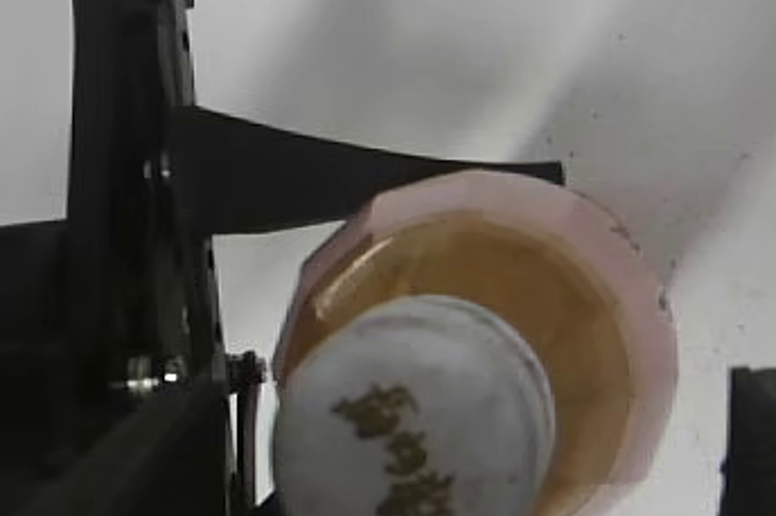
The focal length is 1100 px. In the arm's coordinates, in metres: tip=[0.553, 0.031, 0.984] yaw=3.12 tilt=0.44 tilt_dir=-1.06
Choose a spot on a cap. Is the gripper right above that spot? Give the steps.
Cap: at (411, 474)
Spot straight below the gripper: (477, 459)
Error right in the picture: about -0.004 m
Error up in the picture: about 0.001 m
Picture right, in the arm's axes = (cos(yaw), sin(yaw)) = (cos(3.12), sin(3.12)) = (-1.000, 0.022)
Picture up, in the arm's axes = (-sin(yaw), cos(yaw)) = (-0.022, -1.000)
Move = error right * picture right + error up * picture up = -0.004 * (-1.000, 0.022) + 0.001 * (-0.022, -1.000) = (0.004, -0.001) m
New position = tip + move = (0.553, 0.031) + (0.004, -0.001) = (0.557, 0.030) m
Length of the move = sqrt(0.004^2 + (-0.001)^2) = 0.004 m
Lined up (within 0.02 m)? 0.004 < 0.02, so yes
